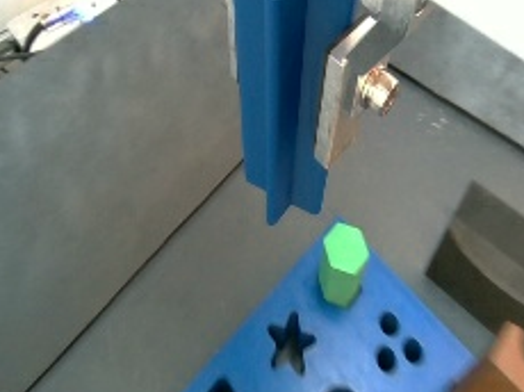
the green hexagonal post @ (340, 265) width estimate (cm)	3.6
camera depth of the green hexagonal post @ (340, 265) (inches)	12.3
